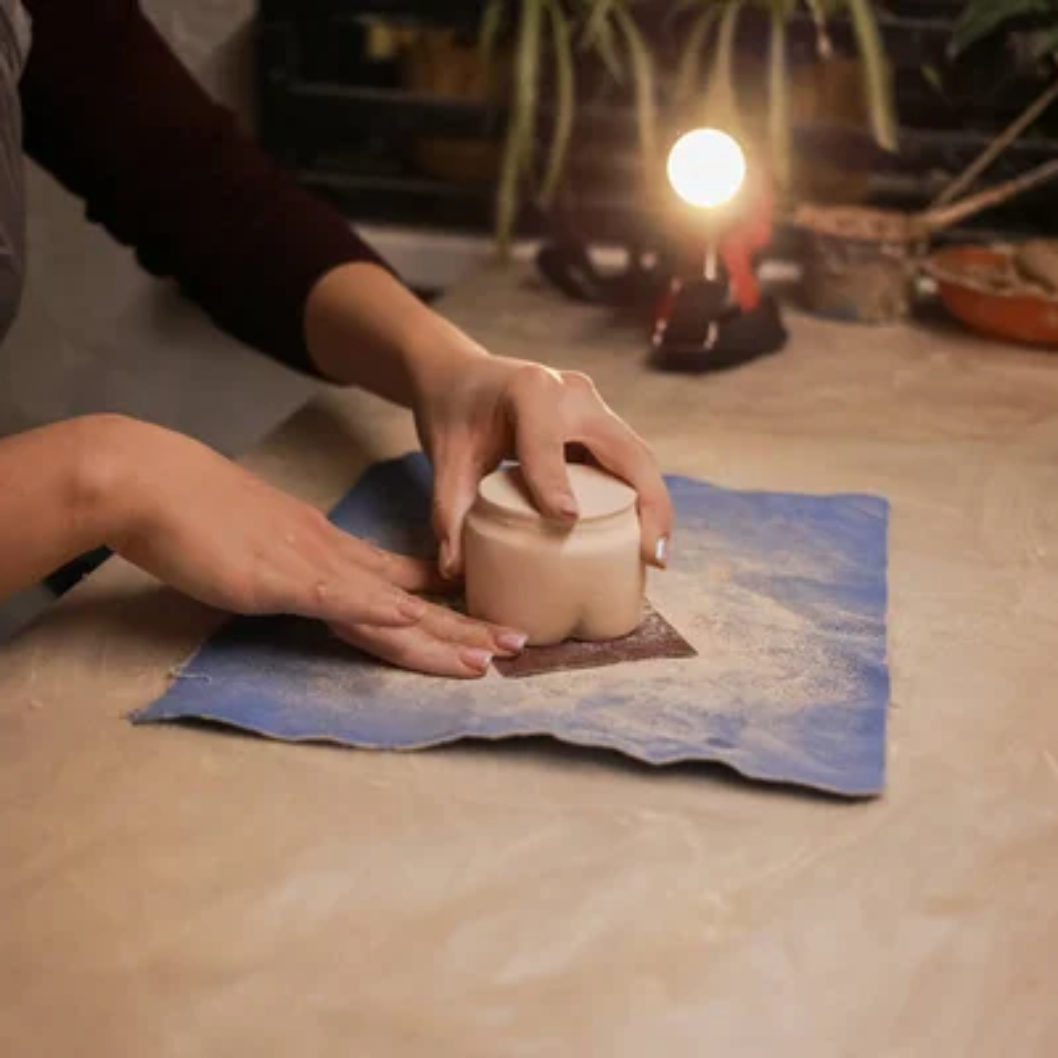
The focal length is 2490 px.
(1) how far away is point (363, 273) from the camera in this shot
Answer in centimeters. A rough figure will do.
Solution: It's about 146 cm away.
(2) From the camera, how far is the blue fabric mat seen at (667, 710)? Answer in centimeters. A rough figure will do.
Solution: 110 cm, roughly.
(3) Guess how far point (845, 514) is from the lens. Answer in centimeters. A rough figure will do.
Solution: The camera is 133 cm from point (845, 514).
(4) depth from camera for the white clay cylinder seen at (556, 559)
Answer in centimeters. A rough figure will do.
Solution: Roughly 114 cm from the viewpoint.
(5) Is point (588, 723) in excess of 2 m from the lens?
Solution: no
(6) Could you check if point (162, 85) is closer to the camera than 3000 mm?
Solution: yes
